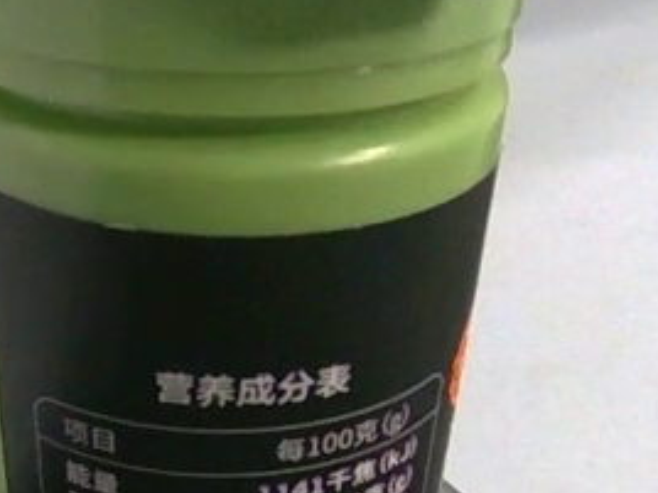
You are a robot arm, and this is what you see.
the spot at (18, 160) distance from viewpoint: 7 cm
camera-to-spot at (403, 477) distance: 10 cm
direct distance the spot at (133, 459)–the spot at (526, 231): 32 cm
real distance the spot at (271, 401) to the spot at (18, 160): 3 cm
the spot at (526, 231) or the spot at (160, 261) farther away: The spot at (526, 231)
the spot at (271, 401) camera range: 8 cm
the spot at (133, 459) z-depth: 8 cm
